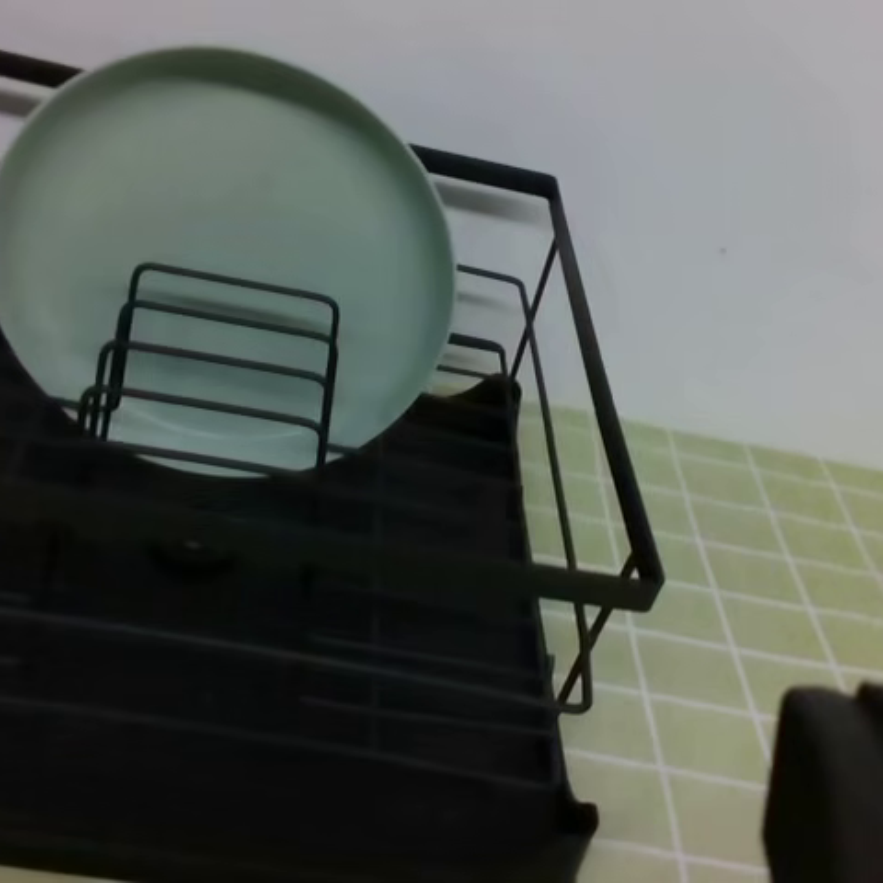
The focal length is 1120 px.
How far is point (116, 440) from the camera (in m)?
0.52
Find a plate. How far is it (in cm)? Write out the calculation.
Pixel: (227, 164)
Edge pixels: (197, 452), (245, 52)
Size in pixels = √((245 − 197)² + (452 − 52)²) = 403 px
Real size ≈ 18.2 cm
Depth = focal length × real size ÷ size in pixels = 1120 × 18.2 ÷ 403 = 50.6 cm
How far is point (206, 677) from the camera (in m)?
0.45
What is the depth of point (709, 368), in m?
0.72
